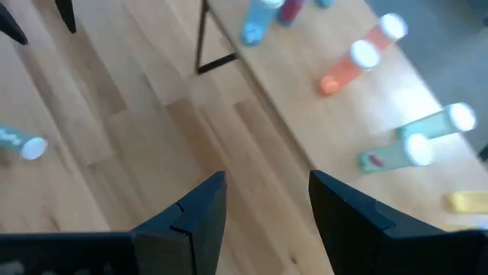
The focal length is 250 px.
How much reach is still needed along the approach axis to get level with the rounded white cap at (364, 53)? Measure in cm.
Approx. 12.4 cm.
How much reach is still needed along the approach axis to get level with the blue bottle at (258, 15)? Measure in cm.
Approx. 14.8 cm.
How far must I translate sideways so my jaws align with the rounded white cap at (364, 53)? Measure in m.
0.087 m right.
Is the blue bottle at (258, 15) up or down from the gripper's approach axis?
Up.
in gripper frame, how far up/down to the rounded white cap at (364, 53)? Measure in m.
0.050 m up.
